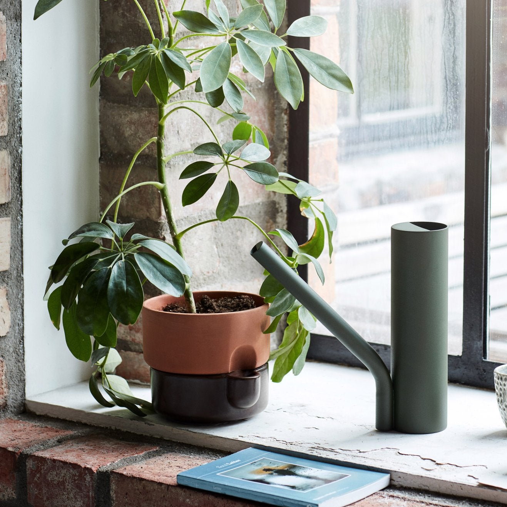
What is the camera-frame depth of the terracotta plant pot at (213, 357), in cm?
256.2
